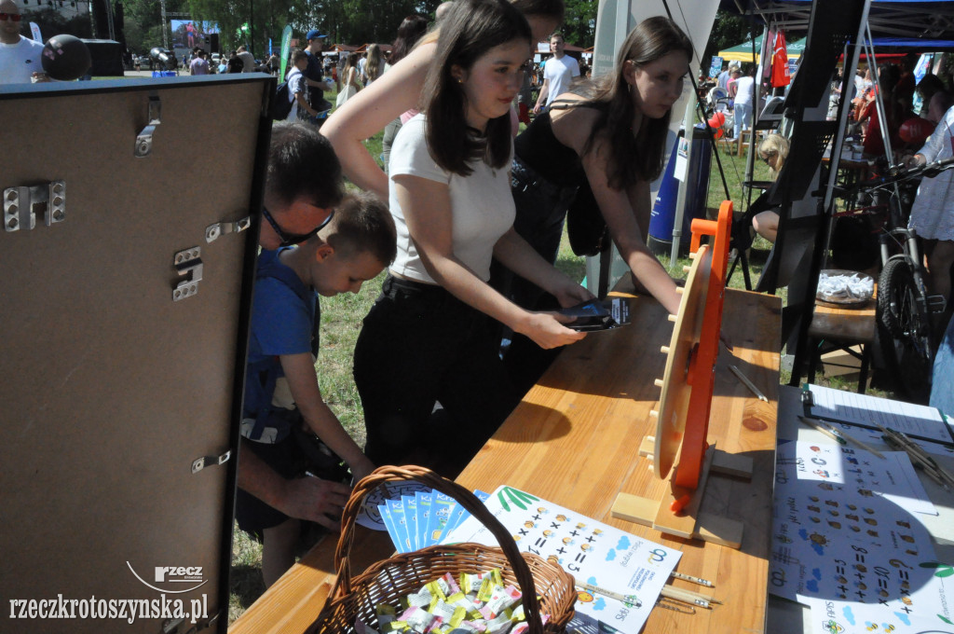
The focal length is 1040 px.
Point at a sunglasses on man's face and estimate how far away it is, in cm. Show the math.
Position in the image: (293, 236)
Opposite edges: (272, 227), (329, 222)
Span in the image = sqrt((329 - 272)**2 + (227 - 222)**2) = 57 px
Actual span ~ 10.2 cm
Depth = focal length * actual span / span in the image = 1040 * 10.2 / 57 = 186.1 cm
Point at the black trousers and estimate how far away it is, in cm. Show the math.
Position in the image: (429, 373)
Opposite edges: (409, 282), (447, 475)
Span in the image = sqrt((447 - 409)**2 + (475 - 282)**2) = 197 px
Actual span ~ 42.4 cm
Depth = focal length * actual span / span in the image = 1040 * 42.4 / 197 = 223.8 cm
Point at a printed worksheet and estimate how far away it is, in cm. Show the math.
Position in the image: (866, 474)
Opposite edges: (796, 449), (937, 510)
Span in the image = sqrt((937 - 796)**2 + (510 - 449)**2) = 154 px
Actual span ~ 29.5 cm
Depth = focal length * actual span / span in the image = 1040 * 29.5 / 154 = 199.2 cm
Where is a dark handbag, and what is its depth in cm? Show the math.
Position in the image: (587, 225)
Opposite edges: (581, 185), (591, 254)
Span in the image = sqrt((591 - 581)**2 + (254 - 185)**2) = 70 px
Actual span ~ 18.7 cm
Depth = focal length * actual span / span in the image = 1040 * 18.7 / 70 = 277.8 cm
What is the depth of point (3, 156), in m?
1.086
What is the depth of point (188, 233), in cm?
127.5
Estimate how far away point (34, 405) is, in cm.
117.2
